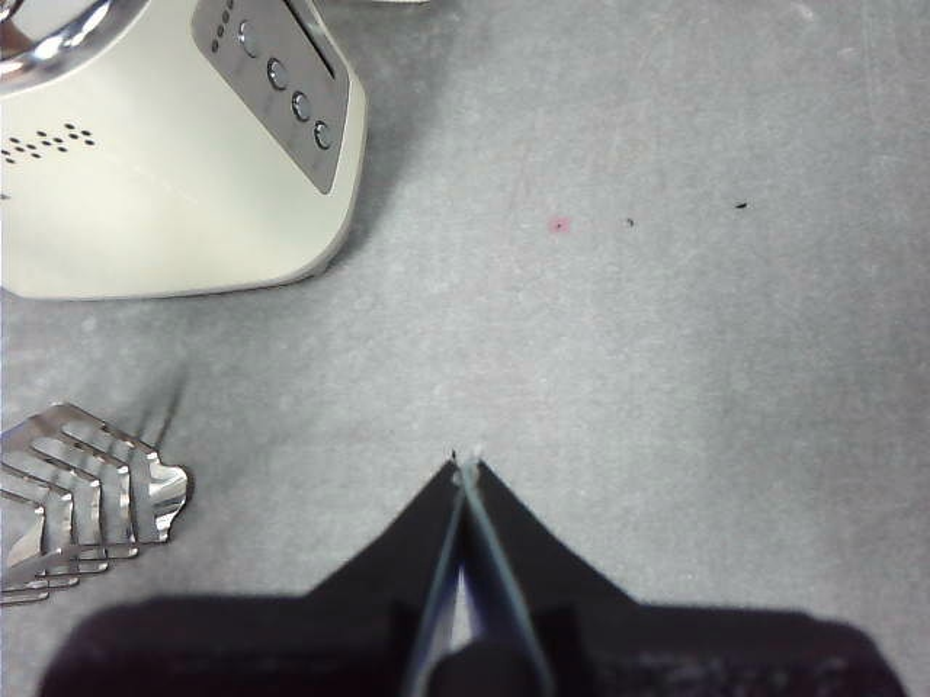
left-right and up-down from the tool axis to the toaster = Left by 11 cm, up by 6 cm
the button at column 276, row 68 L/R of the fingertips = Left
the button at column 276, row 68 offset from the jaw tips along pointing direction = 20 cm
the toaster depth along approach from the gripper tips = 16 cm
